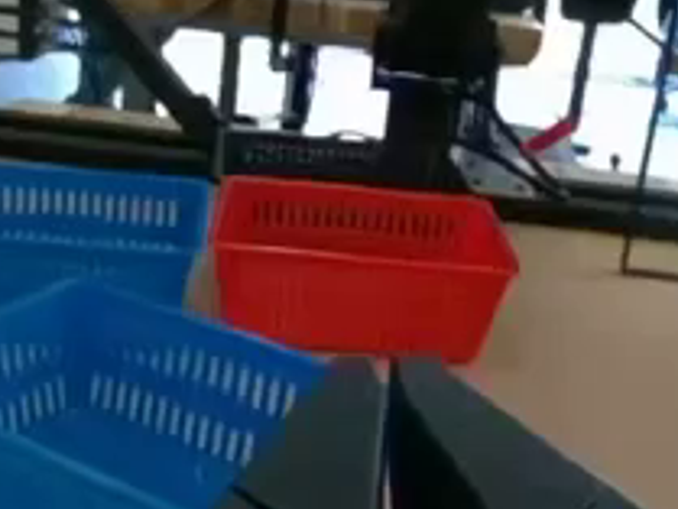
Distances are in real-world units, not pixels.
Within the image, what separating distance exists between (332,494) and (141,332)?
1.180 feet

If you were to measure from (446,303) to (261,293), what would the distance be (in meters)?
0.09

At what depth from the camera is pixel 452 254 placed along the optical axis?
62.0cm

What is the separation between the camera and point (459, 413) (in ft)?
0.30

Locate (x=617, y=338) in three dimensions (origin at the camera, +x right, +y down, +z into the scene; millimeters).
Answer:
(152, 46, 587)

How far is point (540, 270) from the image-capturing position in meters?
0.67

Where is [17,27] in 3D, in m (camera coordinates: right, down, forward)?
(-0.253, -0.178, 0.830)

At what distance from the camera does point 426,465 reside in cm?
8.9

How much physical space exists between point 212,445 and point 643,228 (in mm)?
438

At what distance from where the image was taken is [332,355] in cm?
53.2

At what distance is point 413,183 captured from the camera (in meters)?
0.76

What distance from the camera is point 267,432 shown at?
39.7cm

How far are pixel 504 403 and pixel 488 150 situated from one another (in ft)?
1.02

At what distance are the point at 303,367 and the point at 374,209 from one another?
241 millimetres

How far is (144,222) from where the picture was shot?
0.57 metres

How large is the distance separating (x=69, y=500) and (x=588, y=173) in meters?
0.56

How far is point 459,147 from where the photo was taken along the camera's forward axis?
79.9 centimetres

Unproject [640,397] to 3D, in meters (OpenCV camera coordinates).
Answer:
(0.147, 0.070, 0.525)
